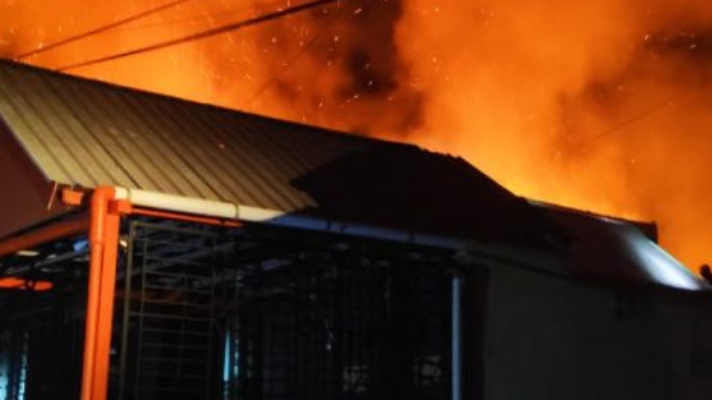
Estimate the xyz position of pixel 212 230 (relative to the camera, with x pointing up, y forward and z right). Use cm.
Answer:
(-22, 713, -105)

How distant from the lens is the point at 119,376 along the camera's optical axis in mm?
6232

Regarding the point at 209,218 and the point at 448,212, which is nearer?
the point at 209,218

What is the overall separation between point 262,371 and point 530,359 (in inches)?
88.9

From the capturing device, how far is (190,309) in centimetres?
1003

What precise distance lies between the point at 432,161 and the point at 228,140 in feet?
7.78

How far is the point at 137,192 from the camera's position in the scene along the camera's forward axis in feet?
20.7

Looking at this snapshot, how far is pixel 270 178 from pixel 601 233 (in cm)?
532

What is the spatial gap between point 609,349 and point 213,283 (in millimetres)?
3745

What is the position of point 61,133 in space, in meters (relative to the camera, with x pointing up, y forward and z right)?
(0.48, 6.93, -2.10)

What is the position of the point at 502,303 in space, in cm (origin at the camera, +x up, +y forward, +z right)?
(-84, 802, 119)

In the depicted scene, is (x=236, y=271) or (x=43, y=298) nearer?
(x=236, y=271)

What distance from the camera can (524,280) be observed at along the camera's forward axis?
8.25 metres

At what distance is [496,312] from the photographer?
26.1 feet

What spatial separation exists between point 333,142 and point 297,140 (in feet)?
1.64

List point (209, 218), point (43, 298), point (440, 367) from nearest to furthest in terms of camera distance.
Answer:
point (209, 218) < point (440, 367) < point (43, 298)

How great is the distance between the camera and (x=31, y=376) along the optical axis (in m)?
10.3

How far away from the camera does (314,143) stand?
908 centimetres

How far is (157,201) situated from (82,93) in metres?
2.09

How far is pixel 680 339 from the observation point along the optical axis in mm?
9262

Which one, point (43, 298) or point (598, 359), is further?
point (43, 298)

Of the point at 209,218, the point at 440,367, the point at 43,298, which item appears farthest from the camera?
the point at 43,298

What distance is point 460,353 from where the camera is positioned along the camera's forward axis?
25.1ft
